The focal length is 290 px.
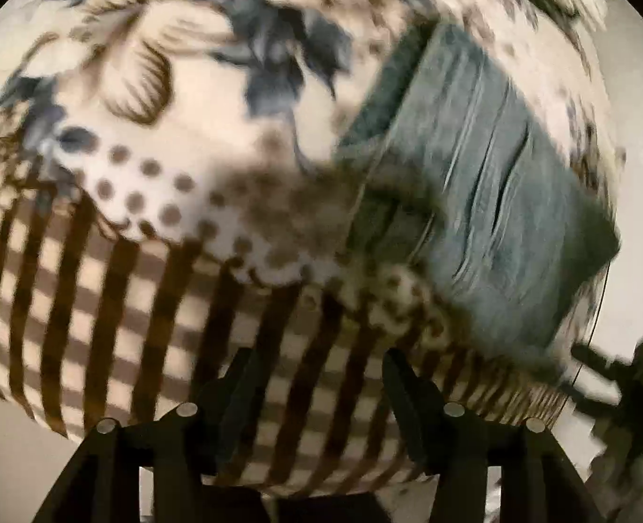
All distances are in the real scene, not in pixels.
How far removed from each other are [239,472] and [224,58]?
24.2 centimetres

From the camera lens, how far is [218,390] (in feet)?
0.264

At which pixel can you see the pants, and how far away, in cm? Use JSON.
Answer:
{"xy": [481, 192], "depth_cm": 18.9}

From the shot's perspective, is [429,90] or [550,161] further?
[550,161]

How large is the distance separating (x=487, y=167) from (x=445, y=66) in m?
0.086

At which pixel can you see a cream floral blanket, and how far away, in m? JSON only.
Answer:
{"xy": [174, 74], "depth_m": 0.117}

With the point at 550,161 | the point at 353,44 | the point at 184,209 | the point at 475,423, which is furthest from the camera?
the point at 550,161

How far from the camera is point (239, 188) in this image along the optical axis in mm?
136

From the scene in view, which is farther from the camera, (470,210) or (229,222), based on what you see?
(470,210)

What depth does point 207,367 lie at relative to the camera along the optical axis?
0.132m

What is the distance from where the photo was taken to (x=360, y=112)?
156mm

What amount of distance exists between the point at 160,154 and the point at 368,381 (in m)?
0.176

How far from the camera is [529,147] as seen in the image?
0.210 m

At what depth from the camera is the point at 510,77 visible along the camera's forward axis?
197mm

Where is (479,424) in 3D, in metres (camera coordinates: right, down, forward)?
(0.044, 0.044, 0.062)

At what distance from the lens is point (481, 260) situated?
19.3 centimetres

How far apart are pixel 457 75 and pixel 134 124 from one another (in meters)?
0.225

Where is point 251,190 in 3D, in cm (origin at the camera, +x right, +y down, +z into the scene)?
(-3.5, -3.5, 13.8)

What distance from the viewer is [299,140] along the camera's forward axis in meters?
0.145
